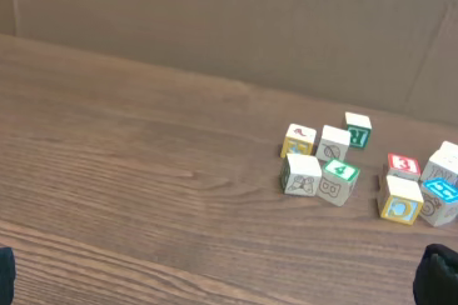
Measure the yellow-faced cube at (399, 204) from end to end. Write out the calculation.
Actual span ≈ 4.2 cm
Endpoints: (396, 222), (405, 179)
Span in the image = √((405 - 396)² + (222 - 179)²) = 44 px
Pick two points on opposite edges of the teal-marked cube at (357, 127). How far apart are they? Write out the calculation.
Actual span ≈ 4.1 cm
Endpoints: (357, 114), (357, 148)
Span in the image = 148 - 114 = 34 px
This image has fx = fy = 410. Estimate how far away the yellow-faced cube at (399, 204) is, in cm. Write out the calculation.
Depth = focal length · actual span / span in the image = 410 · 4.2 / 44 = 39.1 cm
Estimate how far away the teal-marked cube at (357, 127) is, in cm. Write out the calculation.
Depth = focal length · actual span / span in the image = 410 · 4.1 / 34 = 49.4 cm
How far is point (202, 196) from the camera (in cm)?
38.0
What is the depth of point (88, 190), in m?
0.368
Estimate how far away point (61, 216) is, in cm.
33.6
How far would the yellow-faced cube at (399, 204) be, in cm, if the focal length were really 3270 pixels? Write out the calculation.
Depth = focal length · actual span / span in the image = 3270 · 4.2 / 44 = 312.1 cm
